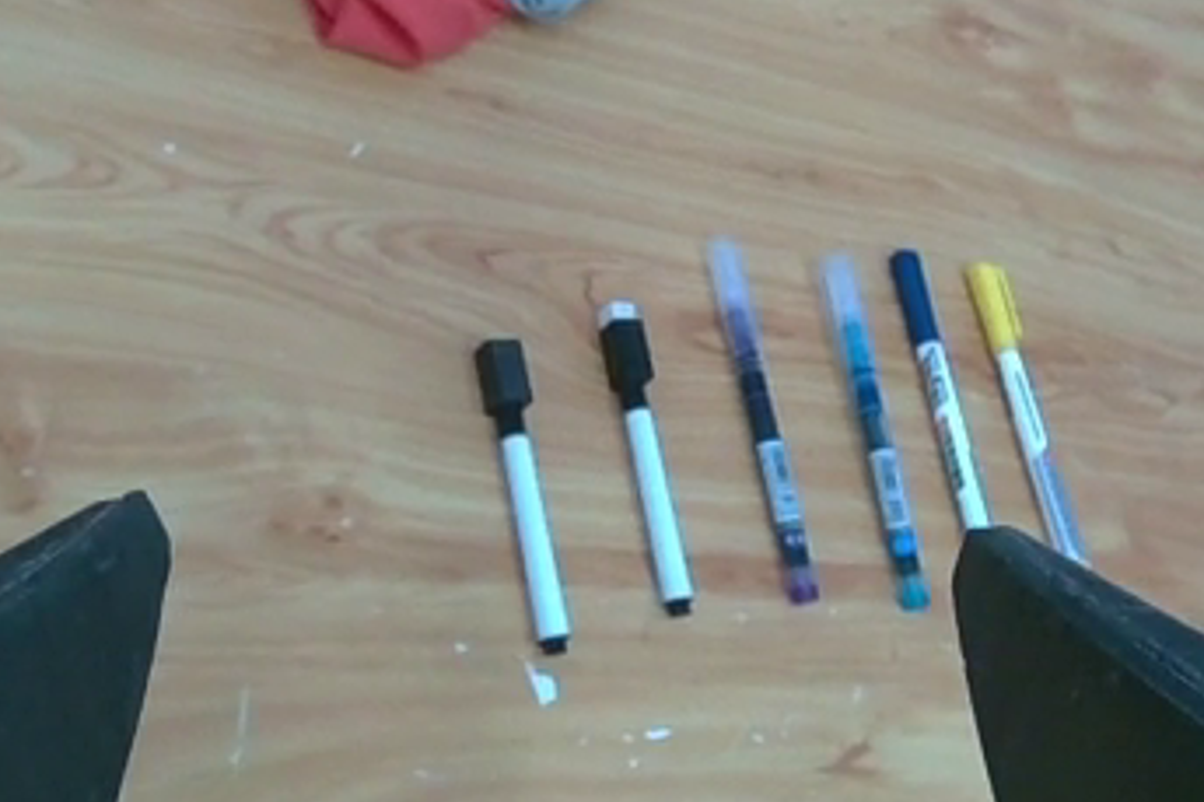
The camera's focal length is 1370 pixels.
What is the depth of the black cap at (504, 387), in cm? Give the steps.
True size ≈ 3.1 cm
Opposite edges: (496, 340), (513, 433)
Size in pixels = √((513 − 496)² + (433 − 340)²) = 95 px
Distance = focal length × true size / size in pixels = 1370 × 3.1 / 95 = 44.7 cm
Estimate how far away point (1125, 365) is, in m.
0.61
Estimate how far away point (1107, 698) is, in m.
0.11
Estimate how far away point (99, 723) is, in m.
0.13
